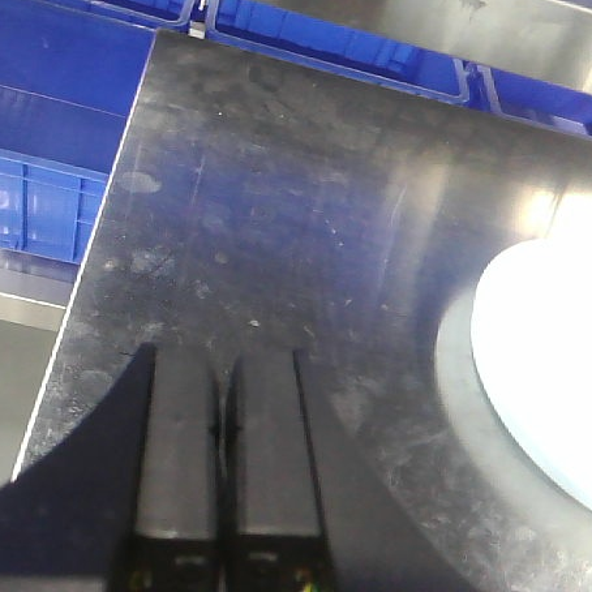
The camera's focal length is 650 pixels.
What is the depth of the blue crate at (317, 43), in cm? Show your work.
Actual size ~ 41.5 cm
Opposite edges: (207, 13), (467, 84)
Size in pixels = sqrt((467 - 207)**2 + (84 - 13)**2) = 270 px
Distance from the camera = focal length * actual size / size in pixels = 650 * 41.5 / 270 = 99.9 cm
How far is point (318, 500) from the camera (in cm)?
7.8
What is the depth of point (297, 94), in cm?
48.1
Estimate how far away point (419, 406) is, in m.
0.330
